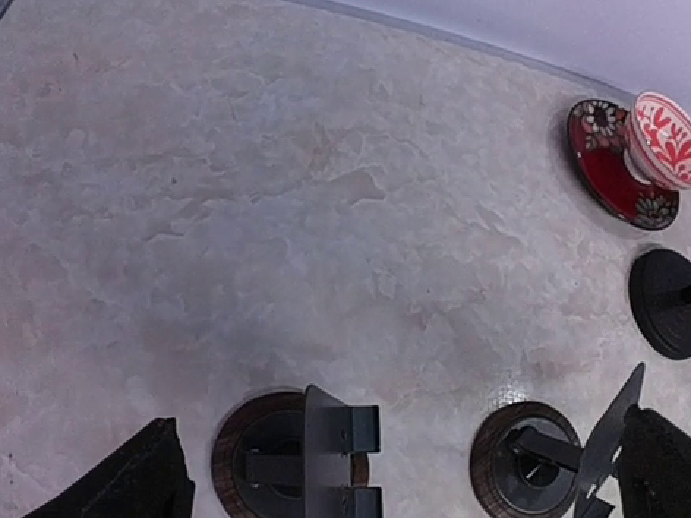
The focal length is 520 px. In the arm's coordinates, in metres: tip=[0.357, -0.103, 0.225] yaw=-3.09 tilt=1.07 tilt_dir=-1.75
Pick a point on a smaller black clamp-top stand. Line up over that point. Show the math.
Smaller black clamp-top stand: pixel (669, 302)
Going straight down, the gripper lands at: (314, 464)
Offset right in the picture: about 0.352 m
Offset up in the picture: about 0.133 m
Picture right, in the arm's axes = (cos(yaw), sin(yaw)) = (cos(-3.09), sin(-3.09)) = (-0.999, -0.052)
Picture up, in the arm's axes = (-sin(yaw), cos(yaw)) = (0.052, -0.999)
Move = offset right * picture right + offset up * picture up = 0.352 * (-0.999, -0.052) + 0.133 * (0.052, -0.999) = (-0.345, -0.151) m
Goal = tip + move = (0.357, -0.103) + (-0.345, -0.151) = (0.012, -0.254) m
Distance to move = sqrt((-0.345)^2 + (-0.151)^2) = 0.377 m
Lined up to begin with (within 0.02 m)? 0.377 >= 0.02, so no
